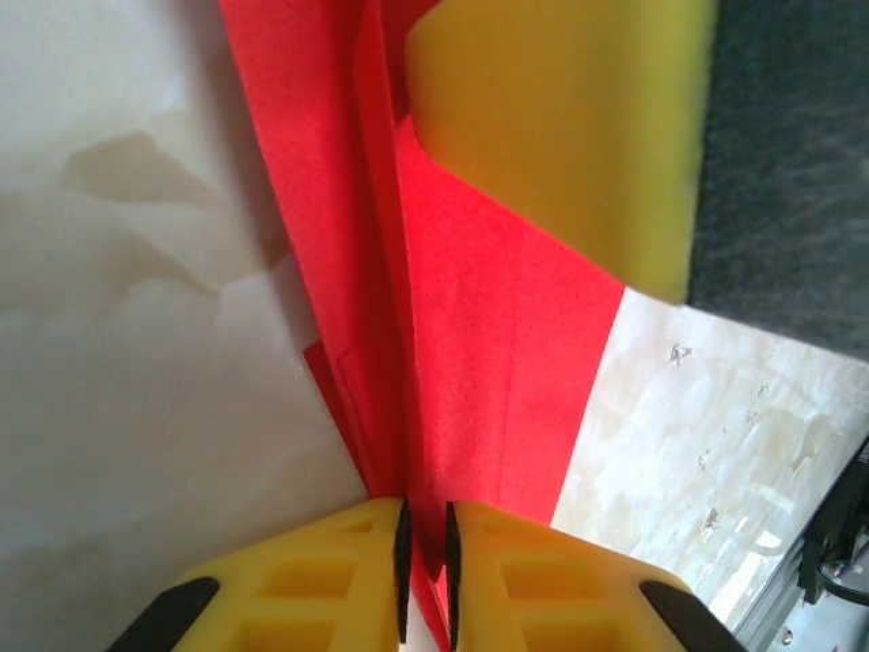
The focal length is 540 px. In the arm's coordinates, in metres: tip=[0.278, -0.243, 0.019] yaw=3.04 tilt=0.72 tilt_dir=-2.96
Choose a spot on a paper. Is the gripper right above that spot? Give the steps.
Paper: pixel (501, 326)
Spot straight below the gripper: (427, 523)
Error right in the image ≈ 0.019 m
Error up in the image ≈ 0.032 m
Image right, in the arm's axes = (cos(yaw), sin(yaw)) = (cos(3.04), sin(3.04)) = (-0.995, 0.101)
Image up, in the arm's axes = (-sin(yaw), cos(yaw)) = (-0.101, -0.995)
Move = error right · image right + error up · image up = 0.019 · (-0.995, 0.101) + 0.032 · (-0.101, -0.995) = (-0.022, -0.030) m
Goal = tip + move = (0.278, -0.243) + (-0.022, -0.030) = (0.256, -0.273) m
Length of the move = √((-0.022)² + (-0.030)²) = 0.037 m
Lined up (within 0.02 m)? 0.037 ≥ 0.02, so no
